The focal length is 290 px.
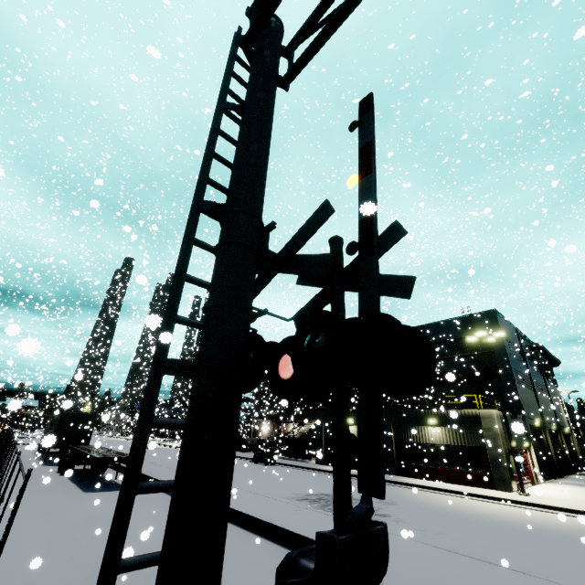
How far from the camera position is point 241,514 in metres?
10.9

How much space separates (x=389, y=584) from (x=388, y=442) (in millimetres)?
21161

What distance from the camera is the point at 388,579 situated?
6258mm

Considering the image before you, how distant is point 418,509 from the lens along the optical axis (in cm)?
1387

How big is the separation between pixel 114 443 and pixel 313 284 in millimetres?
60386

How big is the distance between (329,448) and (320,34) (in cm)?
2946

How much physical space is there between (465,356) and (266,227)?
1312 inches

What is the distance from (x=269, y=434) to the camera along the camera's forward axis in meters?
48.2

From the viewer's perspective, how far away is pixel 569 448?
37.5 metres

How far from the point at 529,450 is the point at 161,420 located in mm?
32110

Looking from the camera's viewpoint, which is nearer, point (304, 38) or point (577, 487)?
point (304, 38)

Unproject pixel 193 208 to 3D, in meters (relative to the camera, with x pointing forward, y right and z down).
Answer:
(3.51, -1.19, -1.00)

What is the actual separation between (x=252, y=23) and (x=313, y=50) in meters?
0.94

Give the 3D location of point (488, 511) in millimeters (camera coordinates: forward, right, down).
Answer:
(14180, 9505, 10613)

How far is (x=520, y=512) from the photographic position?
14320 millimetres

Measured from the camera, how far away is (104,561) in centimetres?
212

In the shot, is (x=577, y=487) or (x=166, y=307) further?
(x=577, y=487)

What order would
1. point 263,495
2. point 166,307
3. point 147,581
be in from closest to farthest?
1. point 166,307
2. point 147,581
3. point 263,495

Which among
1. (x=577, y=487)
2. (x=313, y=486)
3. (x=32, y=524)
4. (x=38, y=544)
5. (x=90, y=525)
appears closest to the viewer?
(x=38, y=544)

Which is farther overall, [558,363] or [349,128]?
[558,363]

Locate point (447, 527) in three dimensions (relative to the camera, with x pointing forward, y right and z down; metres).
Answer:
(11.19, 5.93, 9.00)

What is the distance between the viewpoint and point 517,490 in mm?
17969

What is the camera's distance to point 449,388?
30.5 metres
